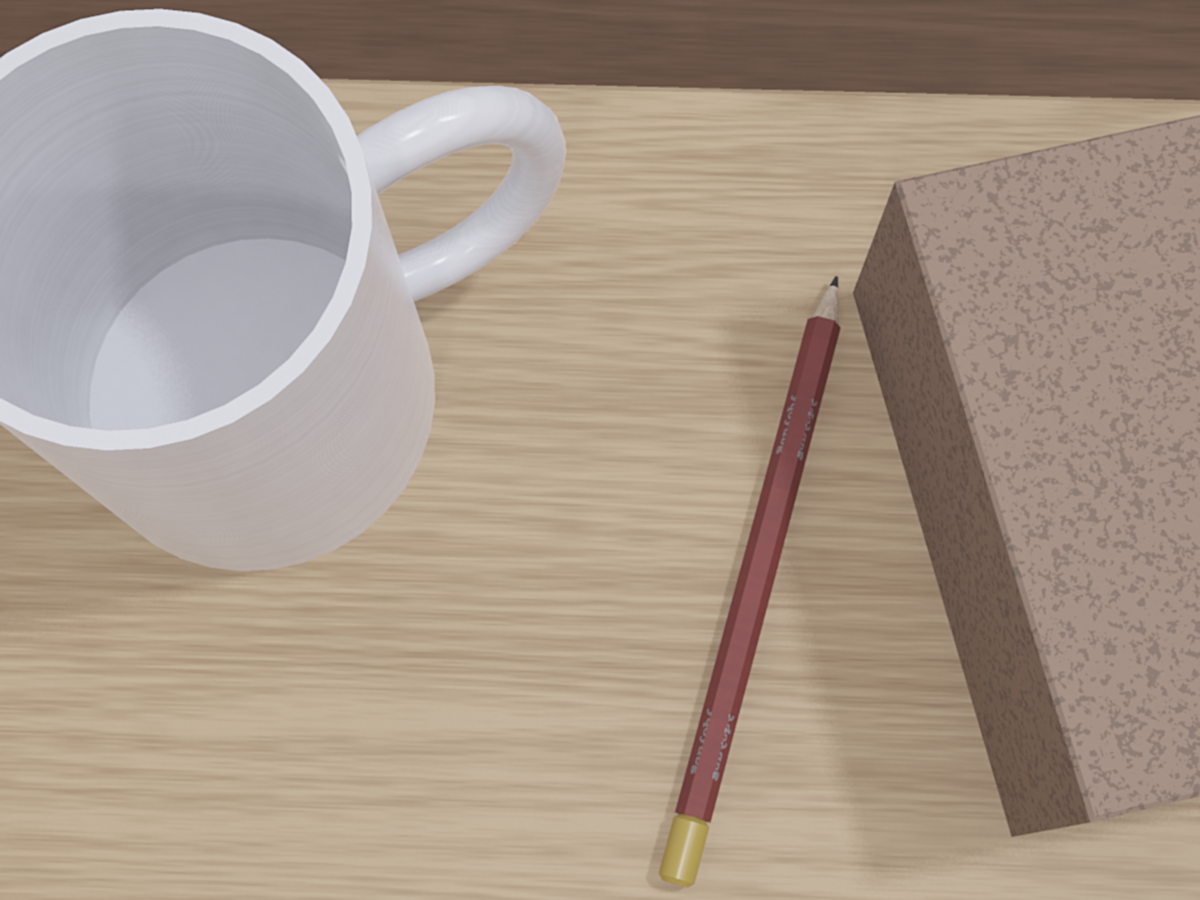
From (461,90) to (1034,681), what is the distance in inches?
5.47

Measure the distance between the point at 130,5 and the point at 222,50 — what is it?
1.184 m

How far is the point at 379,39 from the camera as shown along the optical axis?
1.352 metres

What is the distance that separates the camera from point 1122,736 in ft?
0.871

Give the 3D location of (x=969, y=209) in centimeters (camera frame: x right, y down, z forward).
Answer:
(6.6, -4.3, 29.1)

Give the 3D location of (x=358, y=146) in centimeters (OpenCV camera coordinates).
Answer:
(-3.8, -4.8, 25.8)

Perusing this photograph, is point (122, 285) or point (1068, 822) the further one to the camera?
point (122, 285)

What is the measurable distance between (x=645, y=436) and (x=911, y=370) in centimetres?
5.8

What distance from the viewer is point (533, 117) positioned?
283 millimetres

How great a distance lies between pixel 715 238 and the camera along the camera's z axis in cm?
35.1

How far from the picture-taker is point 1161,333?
0.932 feet

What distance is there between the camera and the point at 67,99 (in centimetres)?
27.7

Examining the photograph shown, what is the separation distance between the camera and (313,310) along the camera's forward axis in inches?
13.50

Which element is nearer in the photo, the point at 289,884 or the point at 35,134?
the point at 35,134

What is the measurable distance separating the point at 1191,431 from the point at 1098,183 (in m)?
0.048

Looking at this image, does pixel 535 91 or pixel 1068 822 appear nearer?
pixel 1068 822

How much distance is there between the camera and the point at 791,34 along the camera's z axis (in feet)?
4.427
